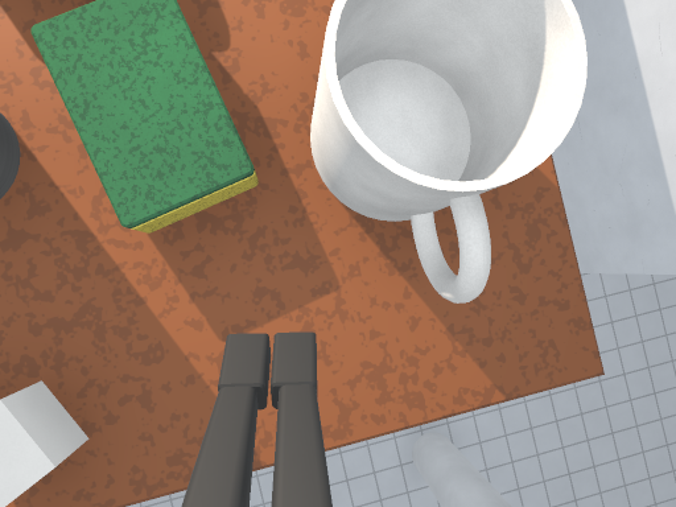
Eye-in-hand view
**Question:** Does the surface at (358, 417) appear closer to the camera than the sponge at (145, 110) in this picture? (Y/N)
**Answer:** N

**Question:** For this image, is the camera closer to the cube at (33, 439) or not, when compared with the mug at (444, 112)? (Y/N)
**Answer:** Y

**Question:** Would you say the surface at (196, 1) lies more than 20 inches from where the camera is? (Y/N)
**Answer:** N

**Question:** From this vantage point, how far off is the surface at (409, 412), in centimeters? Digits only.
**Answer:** 24.3

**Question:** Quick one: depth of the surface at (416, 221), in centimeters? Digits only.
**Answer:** 21.9

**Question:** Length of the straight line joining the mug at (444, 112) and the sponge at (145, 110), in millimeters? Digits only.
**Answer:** 133

